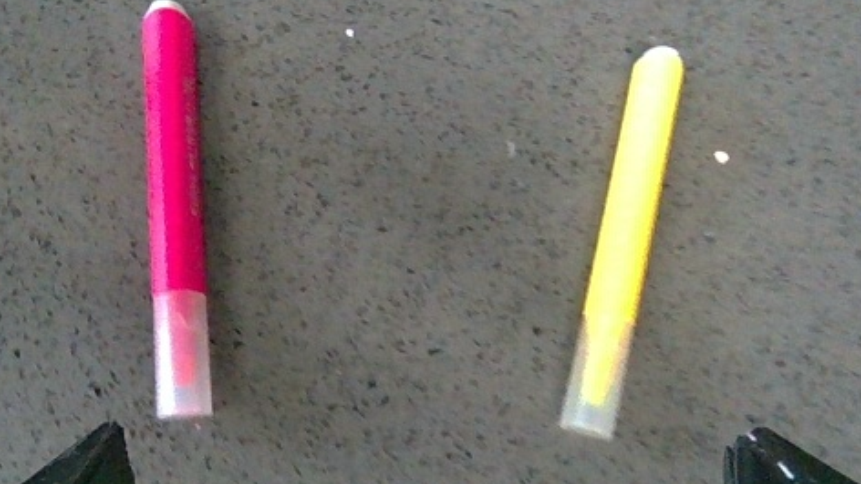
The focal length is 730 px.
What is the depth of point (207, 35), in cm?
24.2
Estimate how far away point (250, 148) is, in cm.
23.2
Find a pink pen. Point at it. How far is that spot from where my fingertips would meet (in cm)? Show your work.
Where the fingertips would meet: pixel (414, 448), depth ≈ 10.0 cm
Pink pen: pixel (168, 30), depth ≈ 22.3 cm
Ahead = object depth - fingertip depth = 22.3 - 10.0 = 12.3 cm
Right of the fingertips ≈ -6.6 cm
Down from the fingertips ≈ -10.1 cm
Straight-line distance = sqrt(ahead^2 + right^2 + down^2) = sqrt(12.3^2 + (-6.6)^2 + (-10.1)^2) = 17.2 cm
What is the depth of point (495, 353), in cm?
22.0
